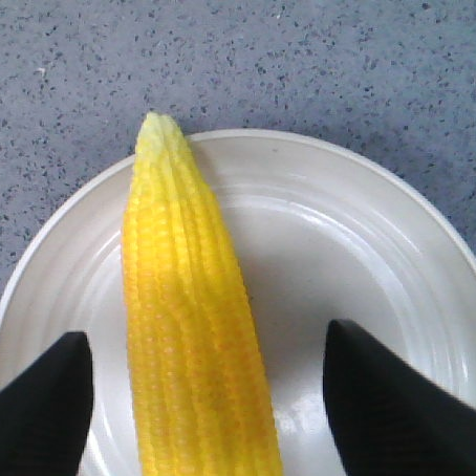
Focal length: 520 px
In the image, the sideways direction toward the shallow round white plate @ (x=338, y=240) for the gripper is right.
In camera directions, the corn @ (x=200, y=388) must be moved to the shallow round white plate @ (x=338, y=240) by 2.3 in right, 1.8 in up and 2.1 in forward.
